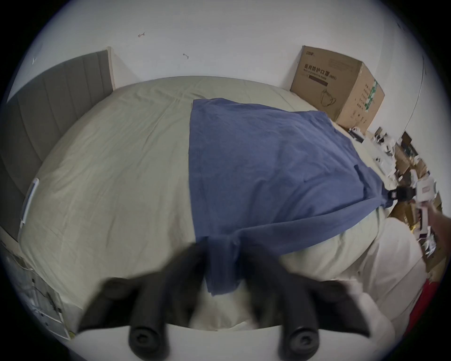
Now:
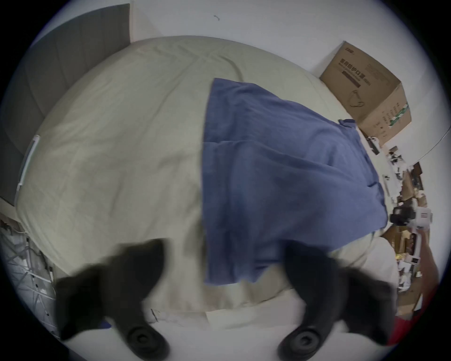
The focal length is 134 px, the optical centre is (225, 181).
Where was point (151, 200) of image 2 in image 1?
[142, 229]
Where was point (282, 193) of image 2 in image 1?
[264, 204]
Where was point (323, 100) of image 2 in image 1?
[296, 111]
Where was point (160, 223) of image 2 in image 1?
[151, 249]
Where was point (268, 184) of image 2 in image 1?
[249, 199]
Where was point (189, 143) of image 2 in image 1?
[171, 176]
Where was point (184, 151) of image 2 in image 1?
[167, 184]
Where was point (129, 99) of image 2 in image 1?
[116, 144]
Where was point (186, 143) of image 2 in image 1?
[168, 177]
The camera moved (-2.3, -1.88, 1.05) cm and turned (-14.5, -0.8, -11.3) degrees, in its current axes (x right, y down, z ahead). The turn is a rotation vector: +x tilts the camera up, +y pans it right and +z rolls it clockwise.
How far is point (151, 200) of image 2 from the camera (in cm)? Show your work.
Same point in image 1: (142, 229)
Lens distortion: too large to triangulate
Estimated depth ≈ 13.4 cm
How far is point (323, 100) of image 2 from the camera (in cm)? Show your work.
Same point in image 1: (296, 111)
Lens distortion: too large to triangulate
Estimated depth ≈ 41.9 cm
